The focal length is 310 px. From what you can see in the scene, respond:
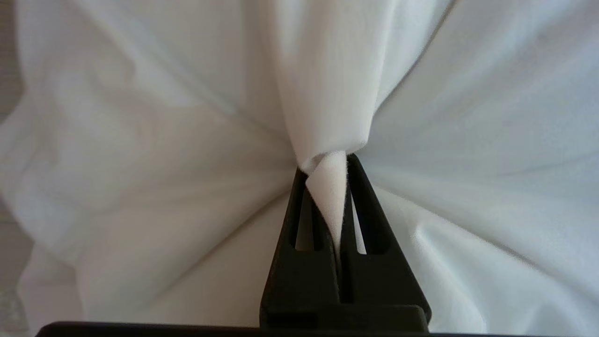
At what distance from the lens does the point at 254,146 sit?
14.3 cm

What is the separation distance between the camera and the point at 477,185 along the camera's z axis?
137 mm

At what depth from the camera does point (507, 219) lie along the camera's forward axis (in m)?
0.14

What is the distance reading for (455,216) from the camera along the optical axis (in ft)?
0.45
